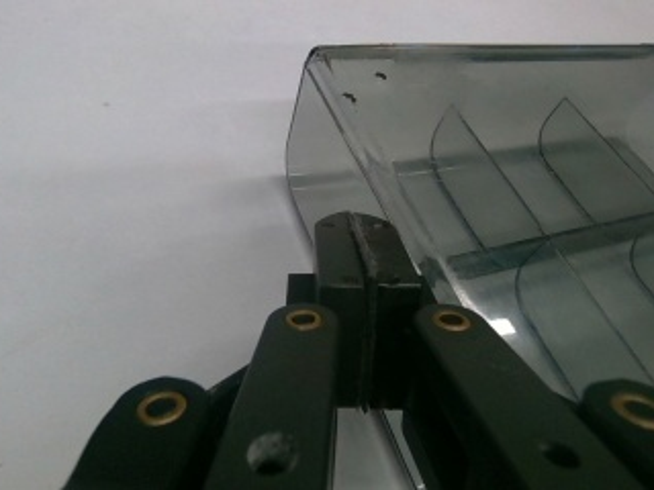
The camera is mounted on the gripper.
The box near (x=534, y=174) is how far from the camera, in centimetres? 20.5cm
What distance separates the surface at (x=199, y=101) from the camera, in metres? 0.173m
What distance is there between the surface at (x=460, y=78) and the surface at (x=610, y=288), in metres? 0.102m
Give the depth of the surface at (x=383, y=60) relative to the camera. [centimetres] 13.8cm
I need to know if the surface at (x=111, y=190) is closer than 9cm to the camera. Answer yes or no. no
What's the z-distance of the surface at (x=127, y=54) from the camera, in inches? 7.0in
